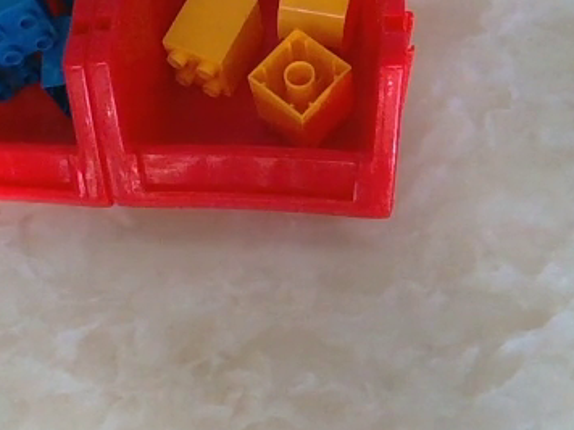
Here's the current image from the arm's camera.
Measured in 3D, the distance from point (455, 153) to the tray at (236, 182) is 10.7 cm.
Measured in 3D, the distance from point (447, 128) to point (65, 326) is 20.2 cm.
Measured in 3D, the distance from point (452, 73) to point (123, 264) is 18.4 cm.
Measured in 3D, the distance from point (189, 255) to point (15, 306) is 8.7 cm.
